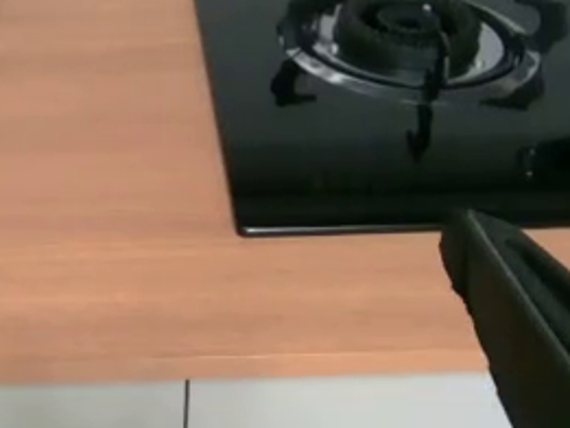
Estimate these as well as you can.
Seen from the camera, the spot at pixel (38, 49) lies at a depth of 22.9 inches.
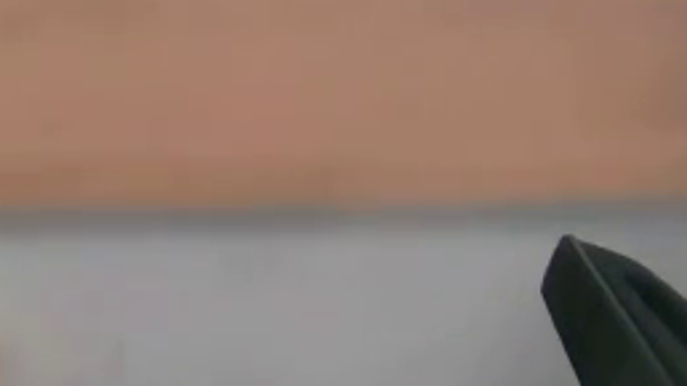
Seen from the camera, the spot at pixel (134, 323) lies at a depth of 12.1 inches.
